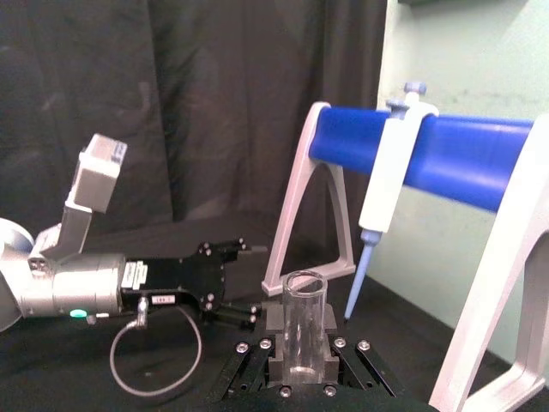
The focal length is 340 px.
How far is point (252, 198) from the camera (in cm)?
86.1
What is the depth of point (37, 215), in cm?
65.1
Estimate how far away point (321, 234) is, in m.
0.936
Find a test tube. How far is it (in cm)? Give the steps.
Position in the image: (298, 362)
Edge pixels: (284, 327), (322, 327)
Size in pixels = 322 - 284 = 38 px
Real size ~ 1.6 cm
Distance = focal length * real size / size in pixels = 340 * 1.6 / 38 = 14.3 cm
